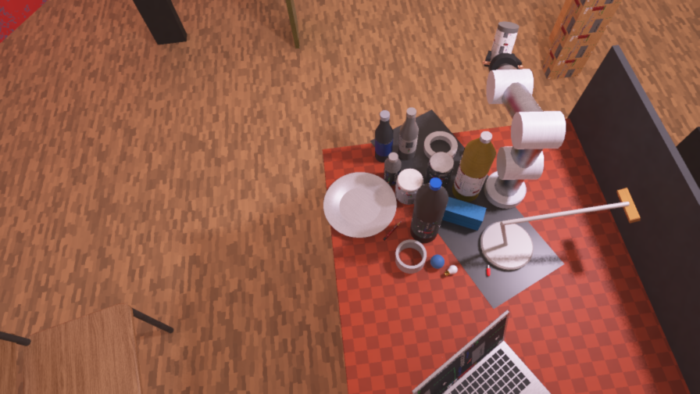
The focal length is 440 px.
Input: checking depth order, the bottle at pixel (474, 167) or the point at (382, 188) nearer the camera?
A: the bottle at pixel (474, 167)
B: the point at (382, 188)
Output: A
Input: Which one is more distant from the lens: the point at (437, 147) or the point at (513, 175)?
A: the point at (513, 175)
B: the point at (437, 147)
Output: B
Input: Give me the depth of the jar at pixel (408, 185).
A: 138 cm
B: 254 cm
C: 75 cm
Output: A
Input: How far off is the jar at pixel (408, 185) from the point at (513, 175)?
A: 31 cm
B: 45 cm
Output: A
Input: what depth is the point at (319, 358) at
A: 208 cm
B: 109 cm
Output: A
